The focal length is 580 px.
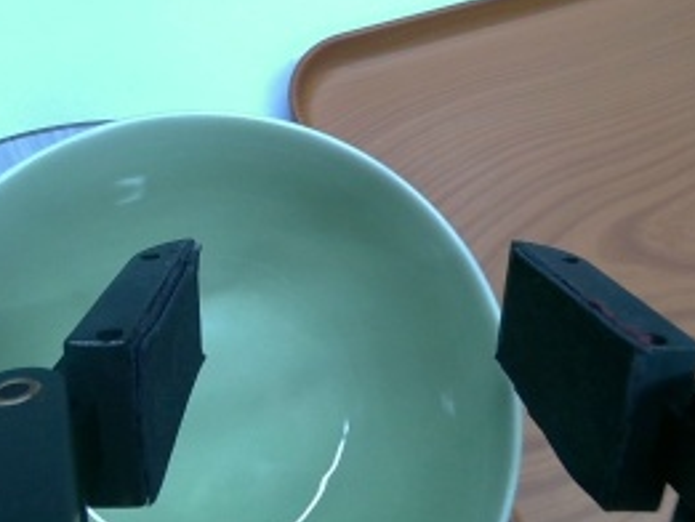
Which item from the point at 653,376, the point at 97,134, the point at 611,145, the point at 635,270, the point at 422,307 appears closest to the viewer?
the point at 653,376

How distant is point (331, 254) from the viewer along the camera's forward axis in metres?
0.154

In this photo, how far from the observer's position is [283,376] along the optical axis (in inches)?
6.49

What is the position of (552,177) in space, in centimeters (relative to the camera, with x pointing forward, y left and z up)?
(23.2, -7.9, 3.3)

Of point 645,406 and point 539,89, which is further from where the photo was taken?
point 539,89

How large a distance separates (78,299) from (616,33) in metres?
0.259

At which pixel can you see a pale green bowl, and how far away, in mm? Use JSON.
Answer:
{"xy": [264, 296], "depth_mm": 166}

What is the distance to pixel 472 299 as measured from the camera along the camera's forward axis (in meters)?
0.130

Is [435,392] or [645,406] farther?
[435,392]

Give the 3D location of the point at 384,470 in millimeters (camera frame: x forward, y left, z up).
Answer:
(144, -9, -52)

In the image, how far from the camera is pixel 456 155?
0.745 feet

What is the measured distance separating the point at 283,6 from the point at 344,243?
5.53 inches

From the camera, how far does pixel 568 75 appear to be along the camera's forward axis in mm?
257

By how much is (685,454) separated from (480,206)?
153mm

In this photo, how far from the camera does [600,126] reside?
0.248 m

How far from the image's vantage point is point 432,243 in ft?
0.445

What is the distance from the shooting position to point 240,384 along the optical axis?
16.4 cm

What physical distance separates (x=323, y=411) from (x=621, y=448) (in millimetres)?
96

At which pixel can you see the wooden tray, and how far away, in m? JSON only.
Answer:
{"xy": [664, 137], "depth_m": 0.253}
